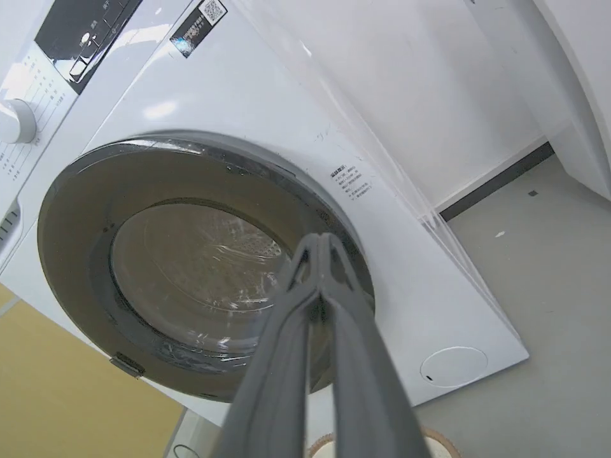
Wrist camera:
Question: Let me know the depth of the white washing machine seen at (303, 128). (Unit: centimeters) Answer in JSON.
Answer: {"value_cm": 35.2}

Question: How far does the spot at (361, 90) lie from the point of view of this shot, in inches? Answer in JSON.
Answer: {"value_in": 31.3}

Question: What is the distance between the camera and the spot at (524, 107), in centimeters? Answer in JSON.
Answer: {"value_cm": 76.7}

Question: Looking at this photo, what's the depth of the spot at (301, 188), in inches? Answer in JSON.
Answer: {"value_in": 13.4}

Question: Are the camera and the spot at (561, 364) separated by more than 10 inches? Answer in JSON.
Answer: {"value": true}

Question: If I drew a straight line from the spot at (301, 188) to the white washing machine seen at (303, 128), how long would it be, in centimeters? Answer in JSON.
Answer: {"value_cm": 7.1}

